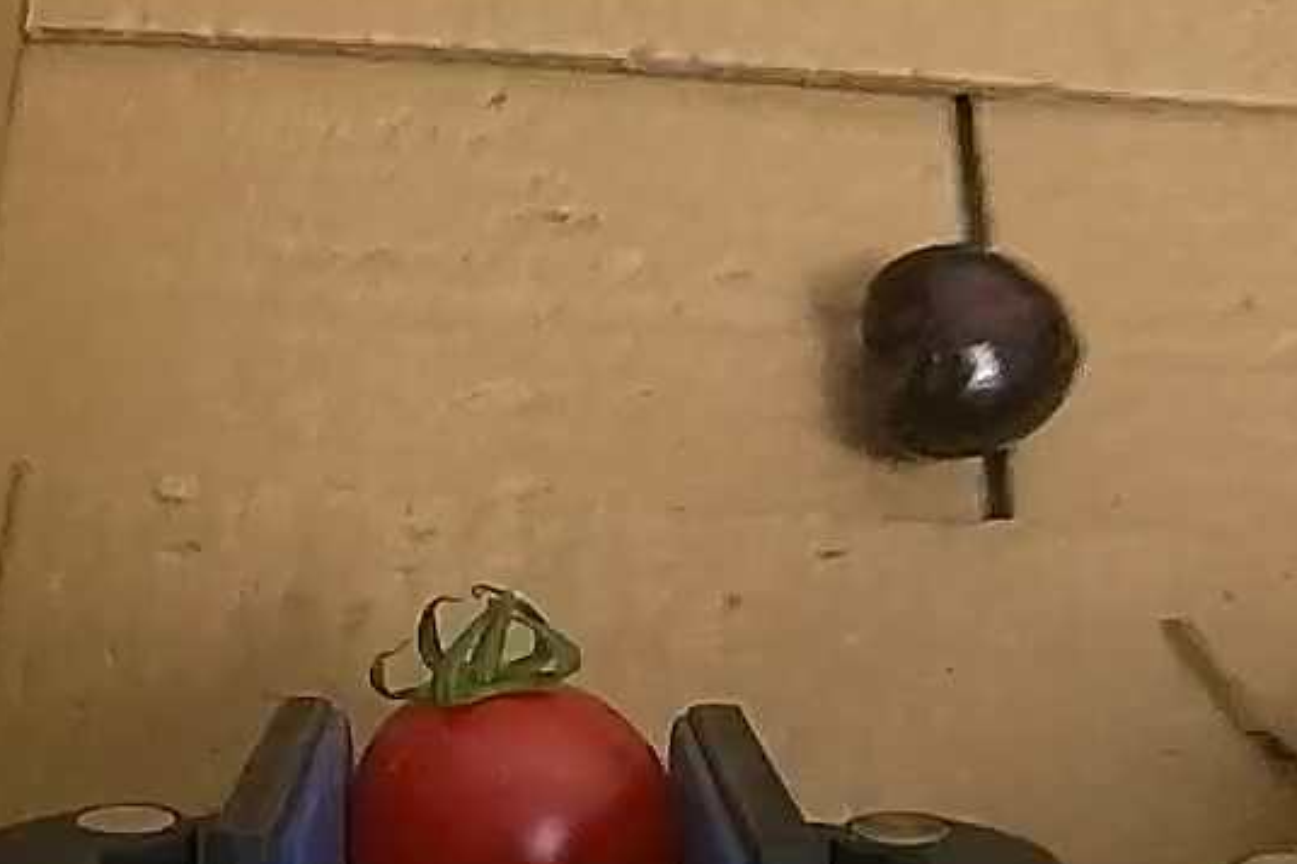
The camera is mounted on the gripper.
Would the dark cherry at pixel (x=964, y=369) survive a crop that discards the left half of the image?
yes

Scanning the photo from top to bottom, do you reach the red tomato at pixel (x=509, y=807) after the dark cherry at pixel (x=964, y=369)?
yes

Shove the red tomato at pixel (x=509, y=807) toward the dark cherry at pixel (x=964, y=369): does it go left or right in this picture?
right

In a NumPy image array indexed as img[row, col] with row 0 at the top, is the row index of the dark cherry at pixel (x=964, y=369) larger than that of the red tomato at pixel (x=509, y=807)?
no

